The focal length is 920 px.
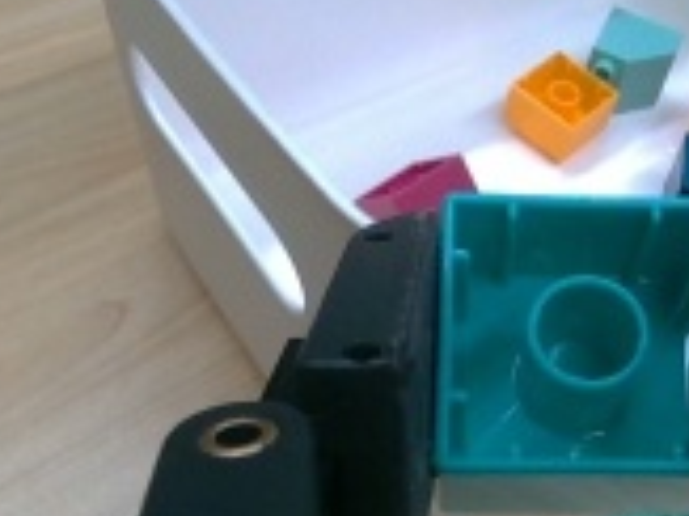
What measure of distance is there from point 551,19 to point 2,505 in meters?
0.276

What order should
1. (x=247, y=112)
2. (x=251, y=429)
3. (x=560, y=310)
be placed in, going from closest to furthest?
(x=251, y=429), (x=560, y=310), (x=247, y=112)

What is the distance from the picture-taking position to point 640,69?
1.159 ft

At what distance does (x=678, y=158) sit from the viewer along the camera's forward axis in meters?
0.323

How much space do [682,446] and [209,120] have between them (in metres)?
0.133

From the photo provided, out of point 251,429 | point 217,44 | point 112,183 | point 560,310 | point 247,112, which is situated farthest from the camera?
point 112,183

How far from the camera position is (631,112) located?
1.226ft

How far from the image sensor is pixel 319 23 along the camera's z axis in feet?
1.075

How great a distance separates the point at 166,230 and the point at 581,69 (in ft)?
0.552

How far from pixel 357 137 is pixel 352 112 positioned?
0.011 m

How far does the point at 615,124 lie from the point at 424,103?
0.263ft

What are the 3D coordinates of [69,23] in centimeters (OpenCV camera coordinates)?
(-11.0, -9.7, 39.7)

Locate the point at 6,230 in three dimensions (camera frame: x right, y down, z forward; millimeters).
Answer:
(-113, -10, 335)

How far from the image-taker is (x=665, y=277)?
3.93 inches

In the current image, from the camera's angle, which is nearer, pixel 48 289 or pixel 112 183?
pixel 48 289

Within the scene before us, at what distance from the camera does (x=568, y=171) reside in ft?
1.158

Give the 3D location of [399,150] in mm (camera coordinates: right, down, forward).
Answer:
(22, -42, 355)

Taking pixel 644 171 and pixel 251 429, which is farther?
pixel 644 171

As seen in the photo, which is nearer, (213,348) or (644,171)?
(213,348)

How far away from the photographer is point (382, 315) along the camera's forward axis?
0.267 feet

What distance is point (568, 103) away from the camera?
1.133ft

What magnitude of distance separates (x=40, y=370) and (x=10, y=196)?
72 millimetres

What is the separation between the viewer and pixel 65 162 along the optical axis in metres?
0.353
